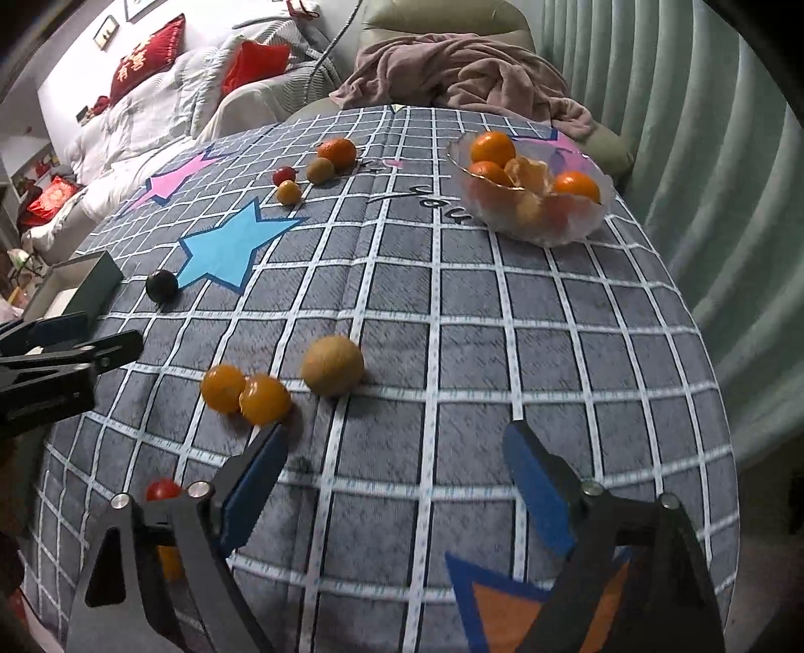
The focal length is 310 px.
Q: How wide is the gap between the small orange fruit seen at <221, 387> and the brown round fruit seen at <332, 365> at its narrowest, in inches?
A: Around 1 inch.
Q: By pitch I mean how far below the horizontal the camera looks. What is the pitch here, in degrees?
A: Around 53°.
